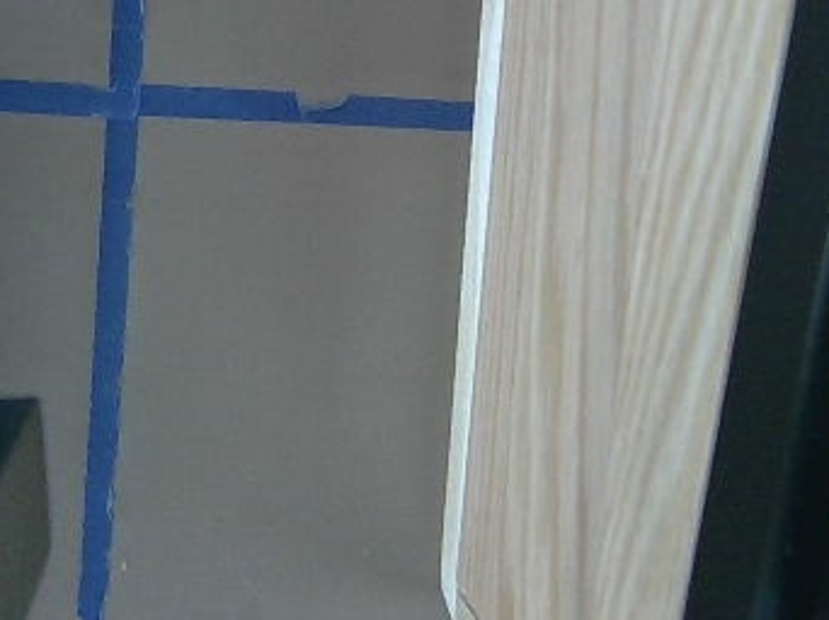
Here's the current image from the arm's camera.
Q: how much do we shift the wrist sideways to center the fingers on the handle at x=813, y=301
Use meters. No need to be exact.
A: Right 0.04 meters
